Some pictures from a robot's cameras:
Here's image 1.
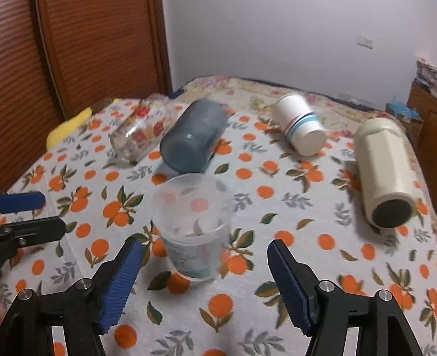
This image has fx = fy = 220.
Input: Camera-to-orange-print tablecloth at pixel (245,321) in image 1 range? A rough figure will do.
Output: 0.15 m
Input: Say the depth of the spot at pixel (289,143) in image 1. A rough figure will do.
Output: 0.34 m
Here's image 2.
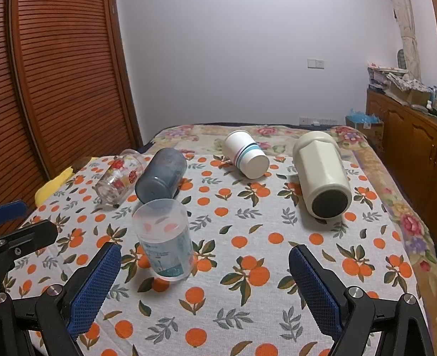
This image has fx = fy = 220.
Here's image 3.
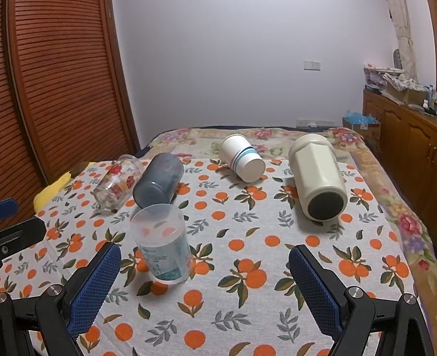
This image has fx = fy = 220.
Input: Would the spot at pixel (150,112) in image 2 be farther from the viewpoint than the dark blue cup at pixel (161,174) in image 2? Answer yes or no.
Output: Yes
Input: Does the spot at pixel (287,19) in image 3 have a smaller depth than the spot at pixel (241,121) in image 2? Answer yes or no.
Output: Yes
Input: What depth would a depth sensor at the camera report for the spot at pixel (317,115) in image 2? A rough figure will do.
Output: 2.04 m
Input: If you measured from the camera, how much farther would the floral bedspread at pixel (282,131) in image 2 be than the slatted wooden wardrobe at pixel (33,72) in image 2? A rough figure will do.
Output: 0.78 m
